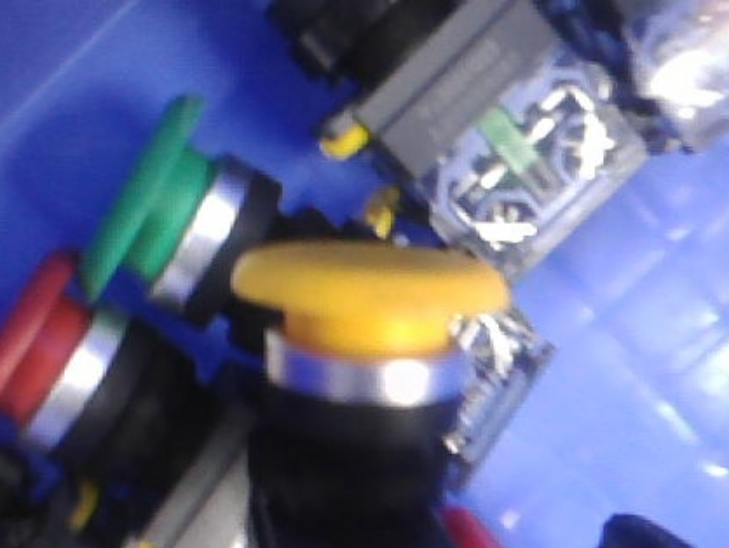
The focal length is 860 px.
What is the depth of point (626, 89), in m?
0.147
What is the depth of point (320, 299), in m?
0.109
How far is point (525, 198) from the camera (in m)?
0.143
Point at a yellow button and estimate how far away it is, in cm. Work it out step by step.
Location: (353, 297)
Edges: (238, 296), (507, 306)
Span in the image = √((507 - 238)² + (306 - 296)²) = 269 px
Actual span ≈ 3.6 cm
Depth = focal length · actual span / span in the image = 860 · 3.6 / 269 = 11.5 cm
